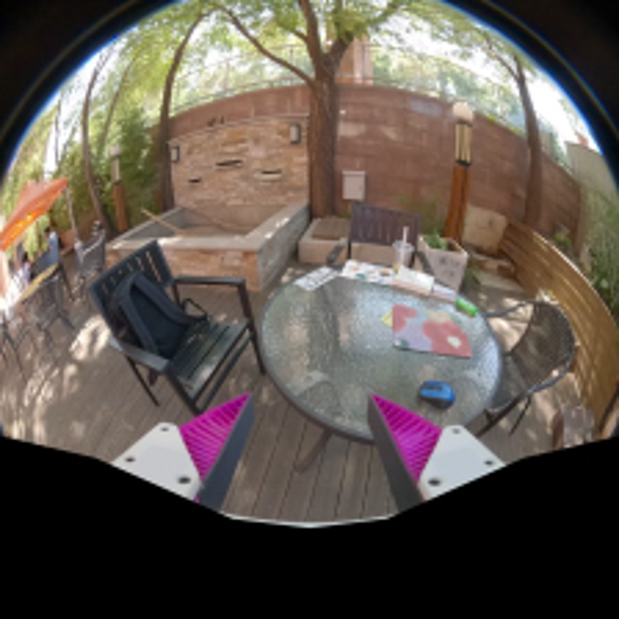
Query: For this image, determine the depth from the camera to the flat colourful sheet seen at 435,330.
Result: Close to 67 centimeters.
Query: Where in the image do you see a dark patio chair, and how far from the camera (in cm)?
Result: 172,319, 103 centimeters
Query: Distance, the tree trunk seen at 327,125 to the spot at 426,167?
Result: Close to 157 centimeters.
